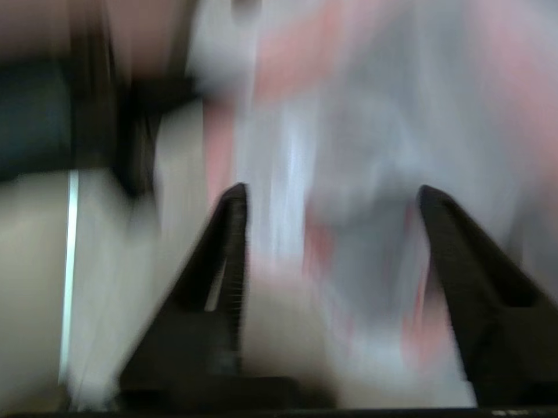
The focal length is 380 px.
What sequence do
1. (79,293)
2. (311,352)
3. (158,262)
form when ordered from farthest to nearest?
(79,293) → (158,262) → (311,352)

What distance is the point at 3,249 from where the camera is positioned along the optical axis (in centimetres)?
85.0

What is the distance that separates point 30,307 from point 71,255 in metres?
0.164

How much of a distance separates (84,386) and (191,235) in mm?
572

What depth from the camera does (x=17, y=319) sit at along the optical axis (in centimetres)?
93.4

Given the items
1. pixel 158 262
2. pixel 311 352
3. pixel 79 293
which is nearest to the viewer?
pixel 311 352

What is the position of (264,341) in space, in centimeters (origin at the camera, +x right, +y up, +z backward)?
(-2.4, -22.4, -63.9)

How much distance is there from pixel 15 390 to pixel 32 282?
362 mm

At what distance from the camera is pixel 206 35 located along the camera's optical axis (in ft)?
2.064

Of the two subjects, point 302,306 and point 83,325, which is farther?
point 83,325

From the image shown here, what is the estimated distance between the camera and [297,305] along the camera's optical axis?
0.604 meters

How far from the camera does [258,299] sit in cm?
64.0

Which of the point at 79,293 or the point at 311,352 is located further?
the point at 79,293

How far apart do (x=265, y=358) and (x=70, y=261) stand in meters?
0.572

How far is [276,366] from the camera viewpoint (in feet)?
2.070

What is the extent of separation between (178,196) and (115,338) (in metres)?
0.392

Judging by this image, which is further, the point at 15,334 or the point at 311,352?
the point at 15,334

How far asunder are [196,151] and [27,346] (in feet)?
2.362

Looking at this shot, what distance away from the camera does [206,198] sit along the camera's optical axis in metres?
0.680

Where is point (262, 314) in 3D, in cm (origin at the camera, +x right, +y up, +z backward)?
(-2.8, -17.8, -63.6)

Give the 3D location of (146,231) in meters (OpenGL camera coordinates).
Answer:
(-0.267, -0.045, -0.778)

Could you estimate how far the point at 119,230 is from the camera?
2.706 ft

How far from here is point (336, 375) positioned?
57.5cm
